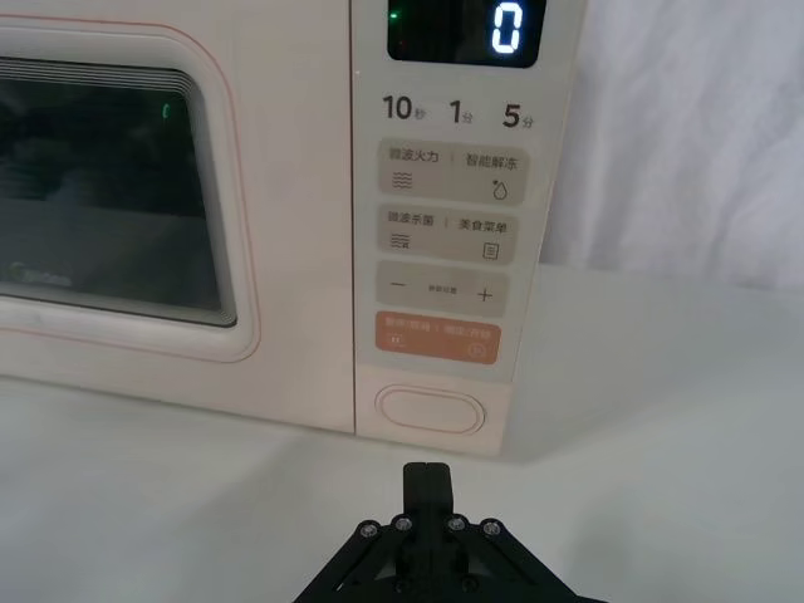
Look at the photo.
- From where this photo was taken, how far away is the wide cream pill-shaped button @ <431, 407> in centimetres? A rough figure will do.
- approx. 26 cm
